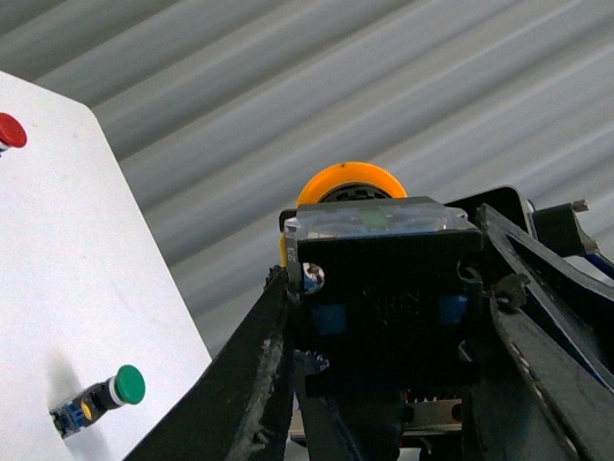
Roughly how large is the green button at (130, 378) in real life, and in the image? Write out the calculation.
True size ≈ 3.1 cm
Edge pixels: (130, 365), (130, 402)
Apparent size = 402 − 365 = 37 px
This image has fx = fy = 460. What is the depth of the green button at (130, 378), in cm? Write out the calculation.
Depth = focal length × true size ÷ apparent size = 460 × 3.1 ÷ 37 = 38.5 cm
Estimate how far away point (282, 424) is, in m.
0.082
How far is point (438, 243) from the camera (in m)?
0.086
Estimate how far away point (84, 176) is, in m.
0.625
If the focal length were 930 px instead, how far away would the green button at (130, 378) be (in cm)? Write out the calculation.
Depth = focal length × true size ÷ apparent size = 930 × 3.1 ÷ 37 = 77.9 cm
